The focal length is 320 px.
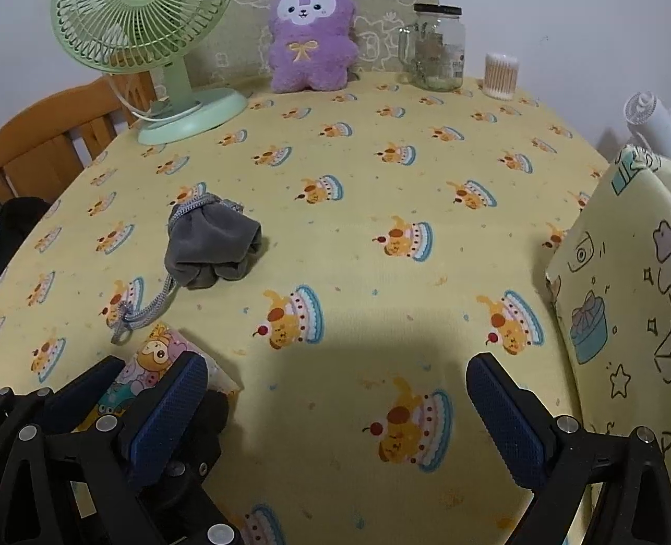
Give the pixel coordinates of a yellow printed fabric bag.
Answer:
[661,314]

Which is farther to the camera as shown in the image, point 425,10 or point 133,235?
point 425,10

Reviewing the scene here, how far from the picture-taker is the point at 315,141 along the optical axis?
0.991 ft

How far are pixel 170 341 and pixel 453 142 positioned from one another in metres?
0.30

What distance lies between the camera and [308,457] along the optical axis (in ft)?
0.38

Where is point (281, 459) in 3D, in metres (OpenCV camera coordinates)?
(-0.022, 0.078, 0.116)

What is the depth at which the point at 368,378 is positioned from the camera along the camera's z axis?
0.457ft

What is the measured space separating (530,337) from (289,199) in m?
0.19

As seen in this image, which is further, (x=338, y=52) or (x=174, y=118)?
(x=338, y=52)

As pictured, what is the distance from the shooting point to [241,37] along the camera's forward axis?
446 millimetres

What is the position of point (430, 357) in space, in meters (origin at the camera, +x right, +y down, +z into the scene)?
(0.045, 0.040, 0.144)

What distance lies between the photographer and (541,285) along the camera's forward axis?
0.541 feet

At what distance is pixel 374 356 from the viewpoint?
0.15 meters

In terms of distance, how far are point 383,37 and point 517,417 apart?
0.58 metres

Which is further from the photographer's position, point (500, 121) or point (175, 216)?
point (500, 121)

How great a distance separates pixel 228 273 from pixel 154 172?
0.675ft

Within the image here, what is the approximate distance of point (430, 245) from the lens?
19.3cm

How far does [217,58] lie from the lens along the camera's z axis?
0.47 metres
